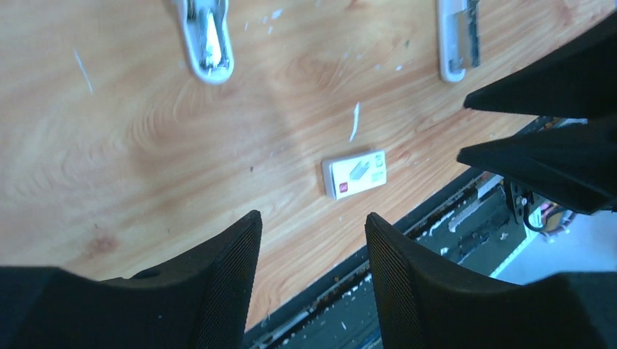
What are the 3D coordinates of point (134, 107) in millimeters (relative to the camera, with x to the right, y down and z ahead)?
(-112, -43, 194)

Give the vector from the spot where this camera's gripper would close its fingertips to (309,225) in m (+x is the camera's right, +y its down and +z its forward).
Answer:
(-0.003, 0.021, 0.116)

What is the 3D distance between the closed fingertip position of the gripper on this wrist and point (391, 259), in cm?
5.5

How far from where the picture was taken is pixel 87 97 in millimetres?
182

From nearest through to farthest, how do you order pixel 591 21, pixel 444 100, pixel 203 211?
1. pixel 203 211
2. pixel 444 100
3. pixel 591 21

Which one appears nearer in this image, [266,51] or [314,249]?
[266,51]

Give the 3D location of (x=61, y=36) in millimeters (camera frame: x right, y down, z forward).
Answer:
(-141, -79, 173)

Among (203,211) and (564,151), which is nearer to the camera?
(564,151)

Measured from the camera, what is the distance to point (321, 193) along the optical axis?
0.880 feet

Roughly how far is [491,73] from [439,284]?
0.376 metres

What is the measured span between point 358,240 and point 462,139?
0.170 meters

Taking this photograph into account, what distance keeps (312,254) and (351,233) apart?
0.043 meters

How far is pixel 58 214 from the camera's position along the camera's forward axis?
0.594 feet

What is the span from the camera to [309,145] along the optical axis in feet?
0.844

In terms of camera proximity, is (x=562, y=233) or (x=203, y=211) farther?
(x=562, y=233)

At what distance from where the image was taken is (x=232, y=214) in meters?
0.232

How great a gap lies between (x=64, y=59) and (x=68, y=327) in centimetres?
19.5

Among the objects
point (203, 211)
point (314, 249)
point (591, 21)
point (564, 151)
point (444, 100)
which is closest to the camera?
point (564, 151)

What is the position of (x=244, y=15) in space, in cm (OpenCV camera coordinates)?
(-4.9, -11.4, 22.0)

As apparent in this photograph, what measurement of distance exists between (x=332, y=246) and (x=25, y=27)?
248 mm

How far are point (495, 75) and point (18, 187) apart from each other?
0.443 m

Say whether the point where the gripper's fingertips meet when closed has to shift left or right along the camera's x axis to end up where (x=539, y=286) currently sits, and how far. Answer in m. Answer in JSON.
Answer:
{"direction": "right", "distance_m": 0.030}

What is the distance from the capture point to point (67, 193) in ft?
0.597

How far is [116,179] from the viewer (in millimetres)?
194

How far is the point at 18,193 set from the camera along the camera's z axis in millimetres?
172

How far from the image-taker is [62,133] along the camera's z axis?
0.178 metres

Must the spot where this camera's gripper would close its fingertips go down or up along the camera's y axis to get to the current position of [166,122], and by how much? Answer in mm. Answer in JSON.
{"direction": "up", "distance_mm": 54}
